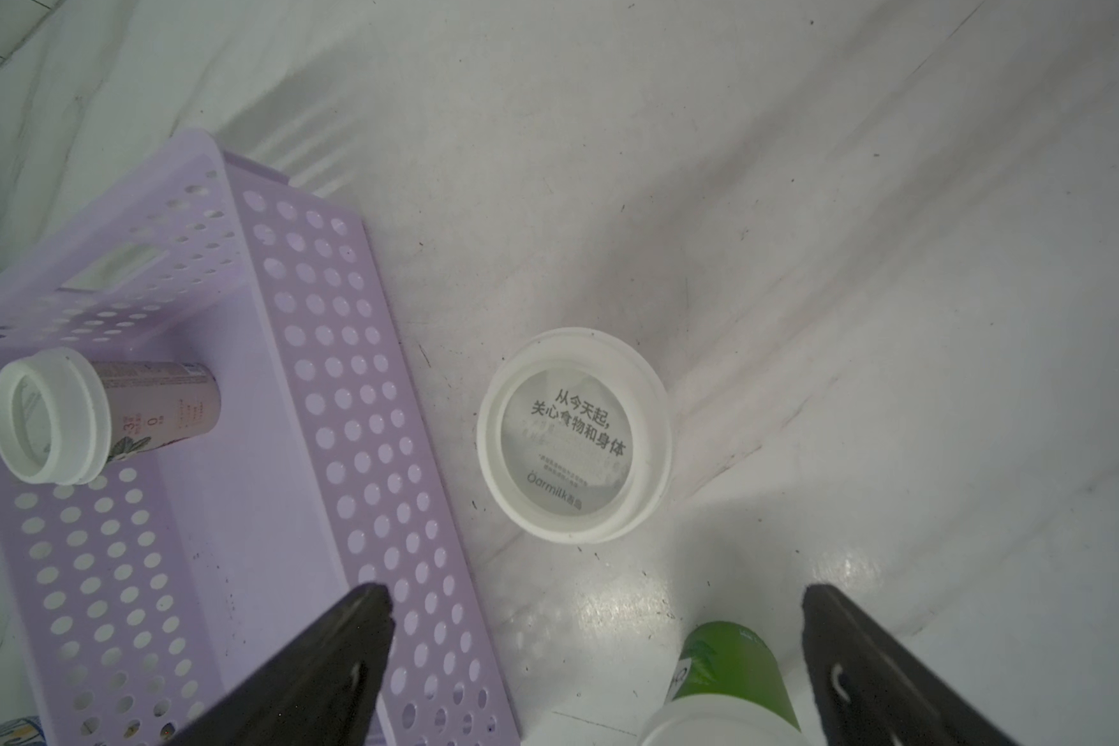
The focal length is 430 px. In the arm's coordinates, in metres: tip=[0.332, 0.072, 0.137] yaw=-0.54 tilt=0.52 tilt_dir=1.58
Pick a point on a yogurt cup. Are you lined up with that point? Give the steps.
Yogurt cup: pixel (576, 417)
Where the gripper would land: (640, 523)
Gap right in the image ≈ -0.026 m
Gap up in the image ≈ 0.030 m
Image right, in the arm's axes = (cos(yaw), sin(yaw)) = (cos(-0.54), sin(-0.54)) = (0.858, -0.514)
Image up, in the arm's axes = (-sin(yaw), cos(yaw)) = (0.514, 0.858)
Move = gap right × image right + gap up × image up = -0.026 × (0.858, -0.514) + 0.030 × (0.514, 0.858) = (-0.007, 0.039) m
Target = tip + move = (0.332, 0.072) + (-0.007, 0.039) = (0.325, 0.111) m
Length of the move = √((-0.007)² + 0.039²) = 0.040 m
Lined up (within 0.02 m)? 0.040 ≥ 0.02, so no
